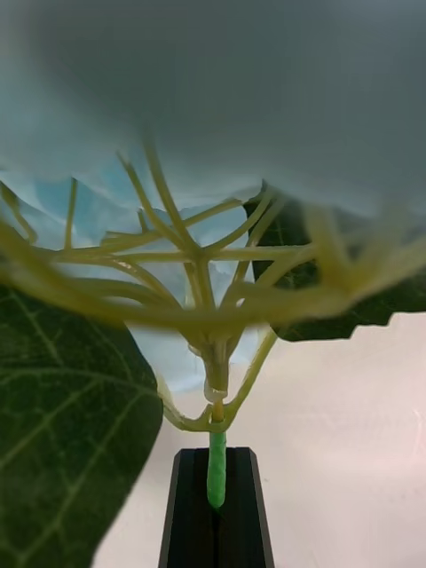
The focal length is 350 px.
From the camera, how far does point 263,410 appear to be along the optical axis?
122 mm

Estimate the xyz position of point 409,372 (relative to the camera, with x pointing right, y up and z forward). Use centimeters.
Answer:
(6.7, -2.9, 11.6)

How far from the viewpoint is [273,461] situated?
0.128m

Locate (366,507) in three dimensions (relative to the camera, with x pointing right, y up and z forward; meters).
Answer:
(0.060, -0.084, 0.131)

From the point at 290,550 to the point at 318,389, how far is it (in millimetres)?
74

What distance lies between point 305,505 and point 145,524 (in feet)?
0.211

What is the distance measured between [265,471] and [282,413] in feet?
0.085

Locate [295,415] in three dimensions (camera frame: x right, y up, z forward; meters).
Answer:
(0.031, -0.046, 0.122)

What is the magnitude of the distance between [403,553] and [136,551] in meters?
0.107

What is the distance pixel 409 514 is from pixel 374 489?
0.058 feet

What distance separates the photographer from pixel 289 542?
137 millimetres

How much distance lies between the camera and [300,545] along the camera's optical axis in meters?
0.137

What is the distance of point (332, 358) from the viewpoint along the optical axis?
116mm

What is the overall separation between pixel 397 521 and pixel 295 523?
3.8 cm

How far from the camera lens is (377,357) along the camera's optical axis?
115 millimetres

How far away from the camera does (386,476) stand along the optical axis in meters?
0.127

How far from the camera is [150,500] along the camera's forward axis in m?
0.136

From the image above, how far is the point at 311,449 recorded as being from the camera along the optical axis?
0.125 metres
